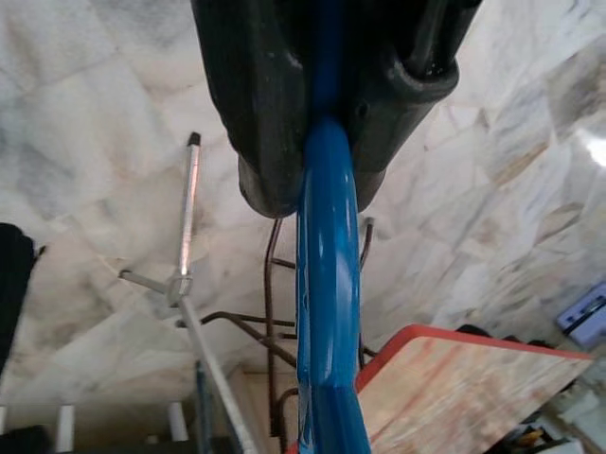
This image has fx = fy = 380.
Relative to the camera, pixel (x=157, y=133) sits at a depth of 89.4 centimetres.
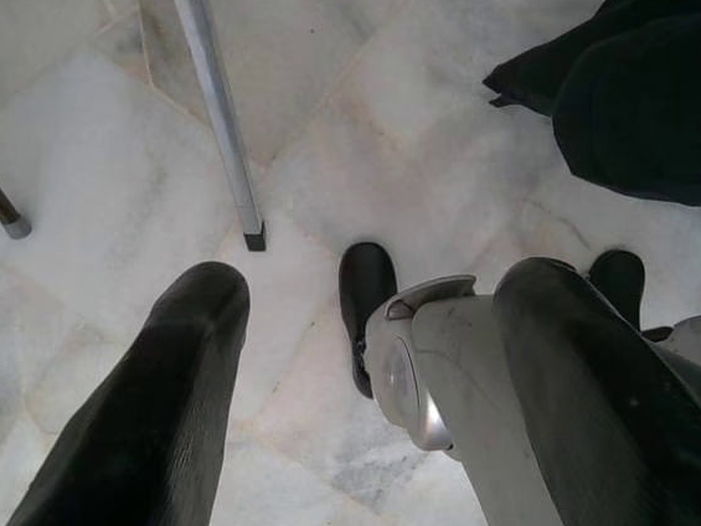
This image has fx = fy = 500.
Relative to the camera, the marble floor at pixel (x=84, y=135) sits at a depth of 59.0 centimetres.
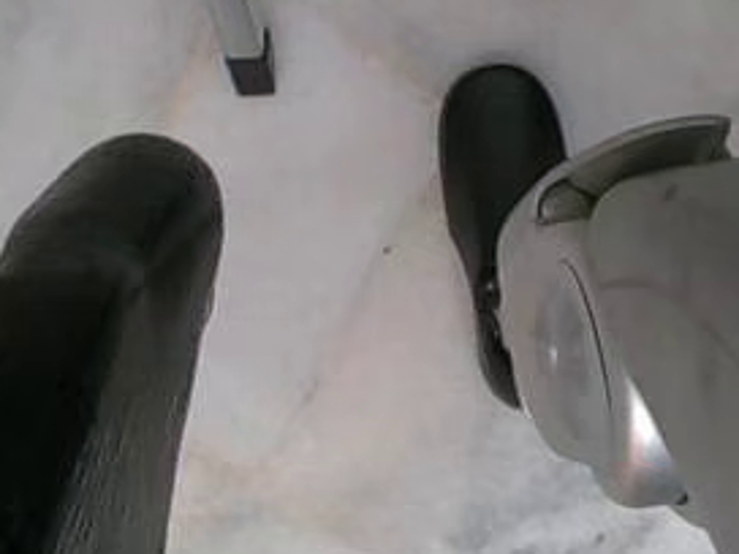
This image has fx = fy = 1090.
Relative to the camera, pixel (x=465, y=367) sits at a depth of 64.1 centimetres.
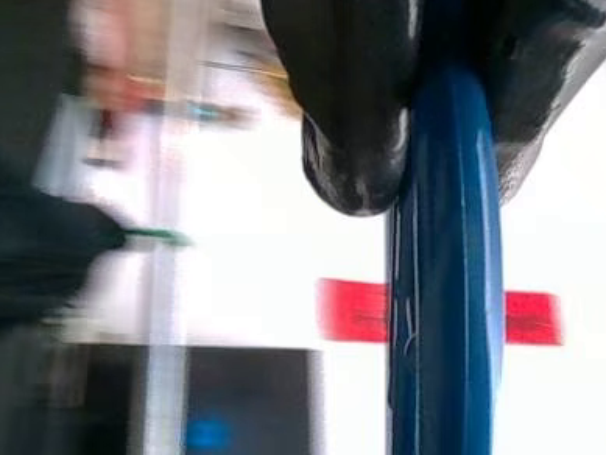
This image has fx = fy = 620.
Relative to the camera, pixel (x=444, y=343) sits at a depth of 6.4 centimetres.
